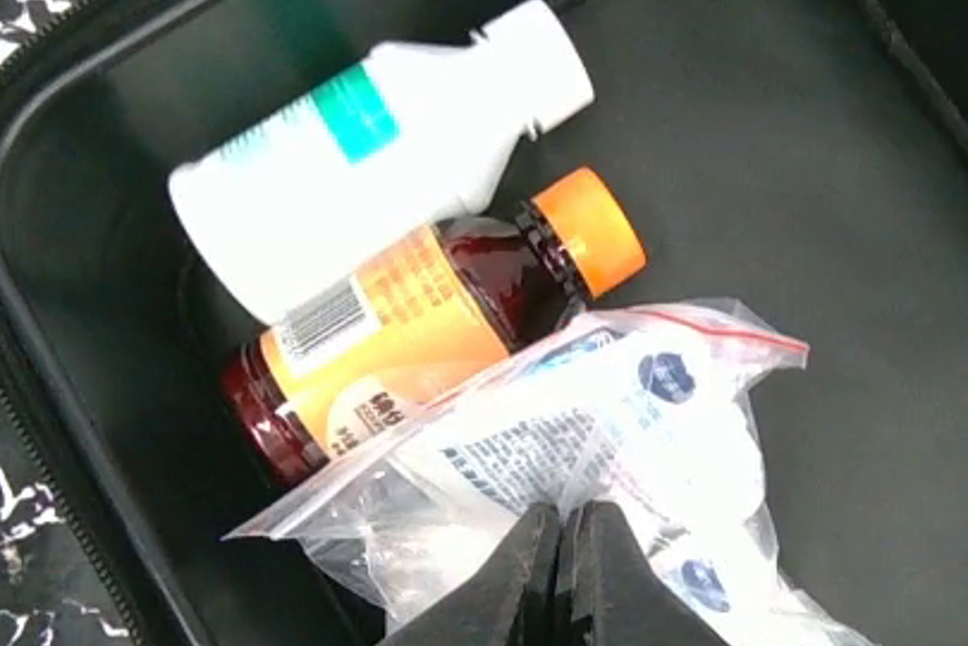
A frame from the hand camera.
Based on this photo, what's the distance between the white bottle at x=405, y=139 and the orange cap at x=579, y=209 (m)? Roughly is fine. Leave out the unit.
0.04
the white bottle at x=405, y=139 vs the orange cap at x=579, y=209, which is bigger irl
white bottle
Before I do anything, I need to know how wide the white bottle at x=405, y=139 is. Measure in m. Roughly is fine. Leave out the unit.
0.04
Is the orange cap at x=579, y=209's width bigger than 0.029 m? Yes or no?
no
